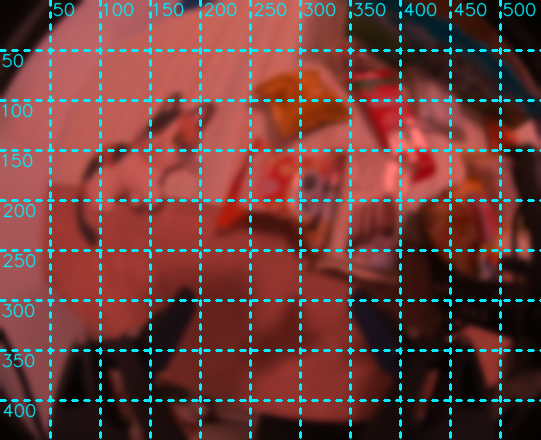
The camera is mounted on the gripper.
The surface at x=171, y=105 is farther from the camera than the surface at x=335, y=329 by 3.5cm.
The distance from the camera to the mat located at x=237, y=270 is 17.9cm.
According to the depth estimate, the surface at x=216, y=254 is 18.2cm from the camera.
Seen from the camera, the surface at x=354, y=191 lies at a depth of 14.9cm.
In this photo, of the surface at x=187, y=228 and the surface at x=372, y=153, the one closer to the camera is the surface at x=372, y=153.
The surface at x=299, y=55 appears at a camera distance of 18.4cm.
